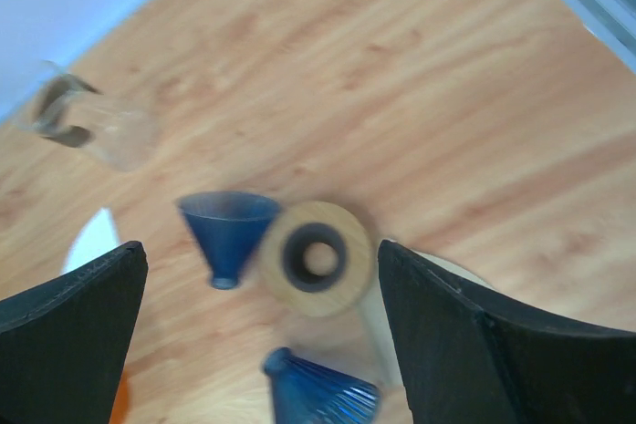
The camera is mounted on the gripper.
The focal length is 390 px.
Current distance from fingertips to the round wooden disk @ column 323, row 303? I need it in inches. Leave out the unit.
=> 7.9
